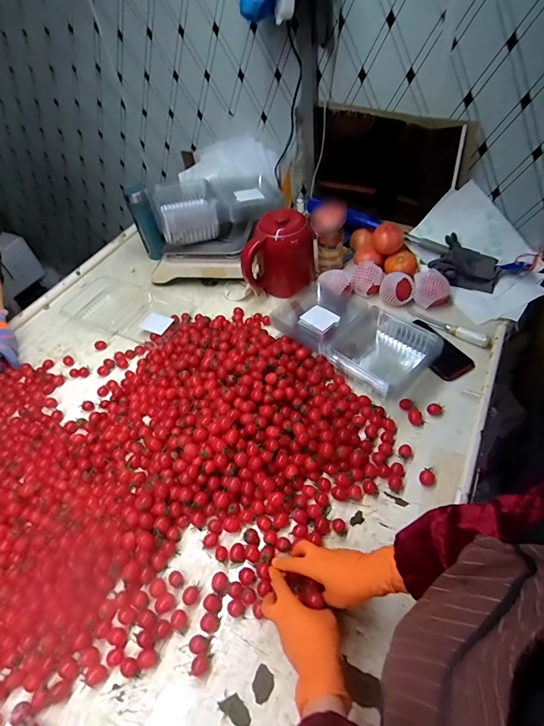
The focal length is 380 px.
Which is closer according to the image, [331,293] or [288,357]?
[288,357]

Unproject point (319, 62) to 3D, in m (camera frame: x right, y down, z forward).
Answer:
(0.123, -0.777, 0.995)

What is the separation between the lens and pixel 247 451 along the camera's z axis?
2.240ft

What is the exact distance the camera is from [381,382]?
72.8 cm

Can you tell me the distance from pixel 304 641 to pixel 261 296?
2.583 ft

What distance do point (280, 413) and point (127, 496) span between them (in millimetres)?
319

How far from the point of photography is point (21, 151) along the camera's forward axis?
1744 millimetres

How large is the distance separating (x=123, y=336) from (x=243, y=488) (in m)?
0.499

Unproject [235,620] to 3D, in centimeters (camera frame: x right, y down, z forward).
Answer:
(-5.4, 38.3, 57.2)

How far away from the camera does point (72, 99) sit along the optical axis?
1424mm

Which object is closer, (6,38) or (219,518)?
(219,518)

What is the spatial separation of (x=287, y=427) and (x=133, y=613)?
37.8cm

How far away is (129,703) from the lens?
0.521 m

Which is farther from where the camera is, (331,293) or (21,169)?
(21,169)

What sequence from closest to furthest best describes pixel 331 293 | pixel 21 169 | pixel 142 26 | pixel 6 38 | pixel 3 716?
pixel 3 716 → pixel 331 293 → pixel 142 26 → pixel 6 38 → pixel 21 169

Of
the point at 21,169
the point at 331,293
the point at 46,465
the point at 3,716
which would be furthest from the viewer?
the point at 21,169

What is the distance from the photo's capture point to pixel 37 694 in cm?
52.3

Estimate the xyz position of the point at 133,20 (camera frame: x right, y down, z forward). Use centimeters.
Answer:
(-40.9, -101.0, 113.6)

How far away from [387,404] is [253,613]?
0.428 meters

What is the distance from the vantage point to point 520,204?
0.903m

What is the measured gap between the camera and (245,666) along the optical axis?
1.754 feet

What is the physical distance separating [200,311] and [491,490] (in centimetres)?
106.1

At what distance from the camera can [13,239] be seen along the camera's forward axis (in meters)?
2.130
